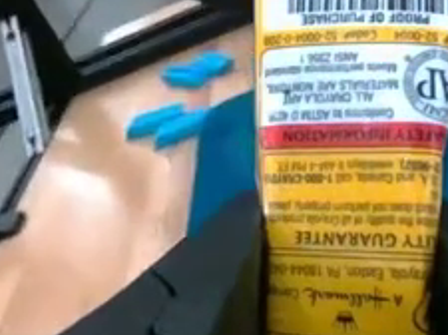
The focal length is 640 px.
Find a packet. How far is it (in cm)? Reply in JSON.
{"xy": [367, 4], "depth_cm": 8.9}
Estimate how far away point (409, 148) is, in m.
0.085
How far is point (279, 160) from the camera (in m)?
0.089
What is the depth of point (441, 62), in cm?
8.7
